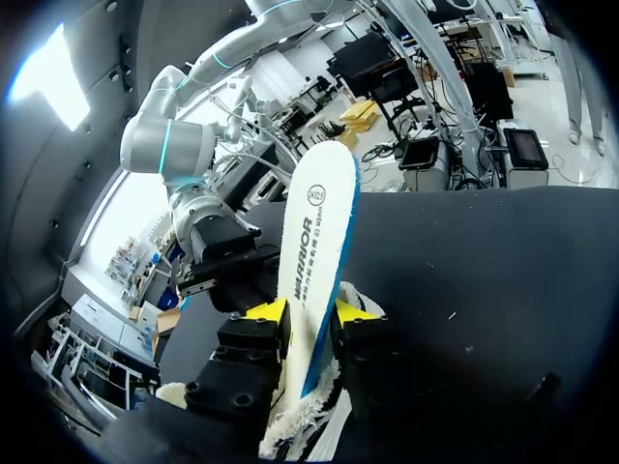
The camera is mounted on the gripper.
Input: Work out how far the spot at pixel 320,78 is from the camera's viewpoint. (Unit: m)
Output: Along the camera's viewing axis, the spot at pixel 320,78 is 4.9 m out.
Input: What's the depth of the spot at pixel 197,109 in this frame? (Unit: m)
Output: The camera sees the spot at pixel 197,109 at a depth of 3.8 m.
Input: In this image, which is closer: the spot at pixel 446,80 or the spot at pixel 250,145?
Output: Looking at the spot at pixel 446,80 and the spot at pixel 250,145, the camera sits closer to the spot at pixel 446,80.
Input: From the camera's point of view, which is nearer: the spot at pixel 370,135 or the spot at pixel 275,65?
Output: Of the spot at pixel 275,65 and the spot at pixel 370,135, the one nearer the lens is the spot at pixel 370,135.
